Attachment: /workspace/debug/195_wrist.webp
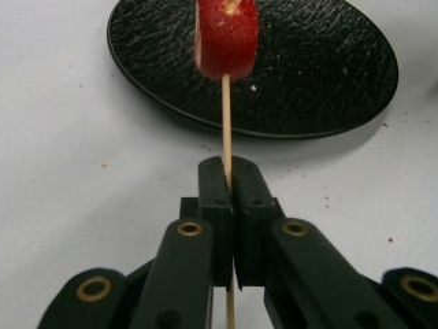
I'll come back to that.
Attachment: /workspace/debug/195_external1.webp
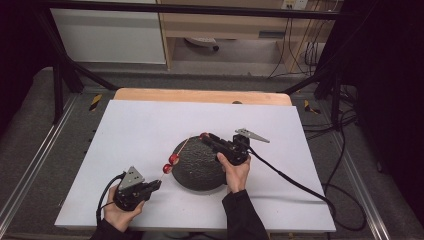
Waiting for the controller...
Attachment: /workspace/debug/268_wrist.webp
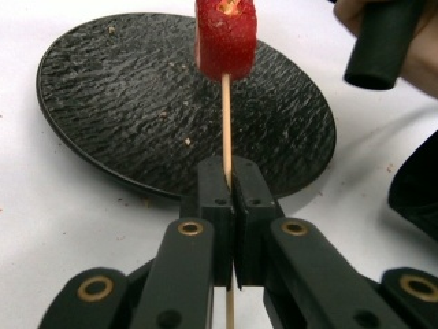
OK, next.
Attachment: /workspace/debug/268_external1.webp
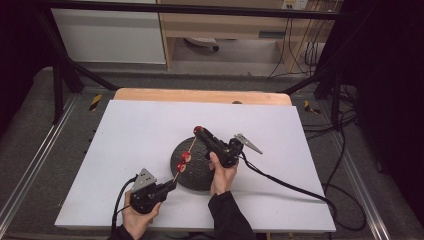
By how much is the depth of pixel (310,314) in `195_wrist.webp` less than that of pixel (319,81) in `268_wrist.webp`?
262 millimetres

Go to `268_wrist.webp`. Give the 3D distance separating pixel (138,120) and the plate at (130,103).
17 millimetres

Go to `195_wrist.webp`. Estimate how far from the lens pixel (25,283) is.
121 millimetres

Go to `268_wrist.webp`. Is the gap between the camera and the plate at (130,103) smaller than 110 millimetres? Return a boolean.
False

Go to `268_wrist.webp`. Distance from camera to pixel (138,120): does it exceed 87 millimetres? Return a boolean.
True

